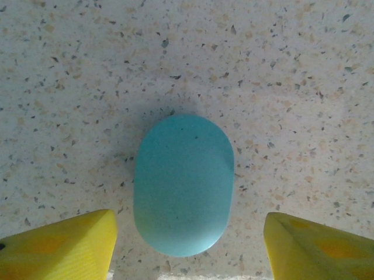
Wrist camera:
the teal oval charging case at <184, 184> distance to camera: 9.1 cm
3D distance between the teal oval charging case at <184, 184> and the spot at <347, 62>: 10.5 cm
the spot at <50, 162> distance from lens: 10.9 cm
the spot at <323, 32> depth from viewpoint: 11.4 cm
the spot at <99, 128> range from camera: 10.9 cm
sensor-to-spot at <266, 261> distance: 12.5 cm
the spot at <10, 206> observed depth: 11.0 cm
straight-line distance the spot at <323, 32> to the spot at <99, 128>: 12.1 cm
